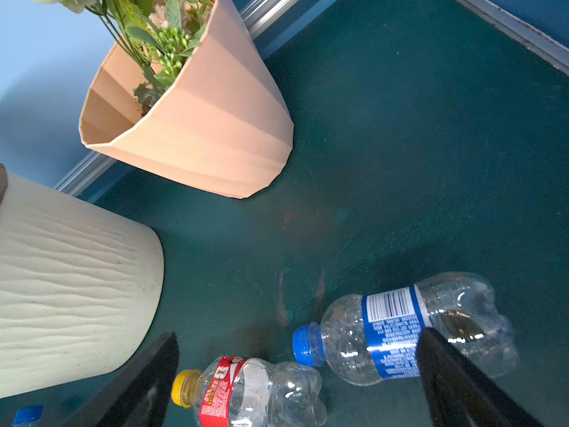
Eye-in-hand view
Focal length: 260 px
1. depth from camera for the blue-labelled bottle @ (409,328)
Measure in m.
I'd estimate 0.176 m.
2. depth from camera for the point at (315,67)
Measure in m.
I'd estimate 0.377 m.
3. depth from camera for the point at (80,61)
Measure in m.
I'd estimate 0.378 m.
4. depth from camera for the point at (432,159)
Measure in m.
I'd estimate 0.254 m.
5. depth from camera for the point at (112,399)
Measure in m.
I'd estimate 0.072 m.
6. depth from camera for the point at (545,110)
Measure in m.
I'd estimate 0.217 m.
